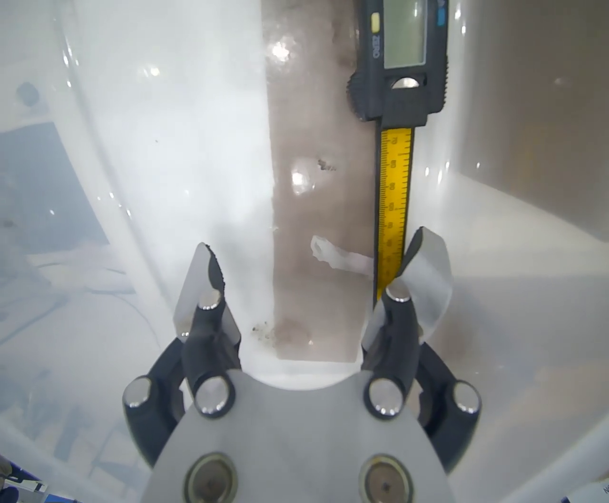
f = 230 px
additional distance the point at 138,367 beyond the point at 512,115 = 5.0 in.
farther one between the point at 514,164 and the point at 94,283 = The point at 94,283.
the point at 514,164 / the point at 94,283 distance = 9.8 in.
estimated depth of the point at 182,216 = 5.0 in.
